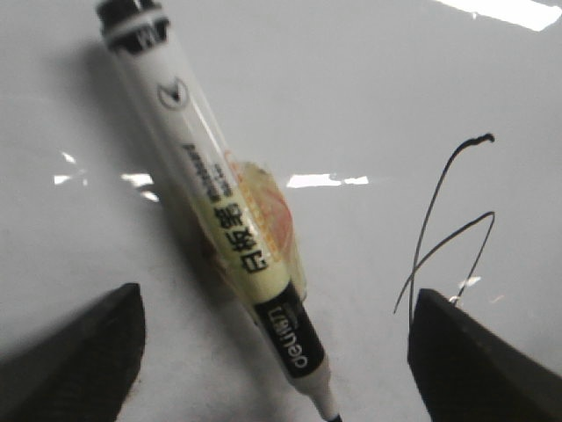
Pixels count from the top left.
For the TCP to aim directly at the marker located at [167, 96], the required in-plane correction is 27 mm to the left and 57 mm up.
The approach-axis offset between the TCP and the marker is 7 mm.
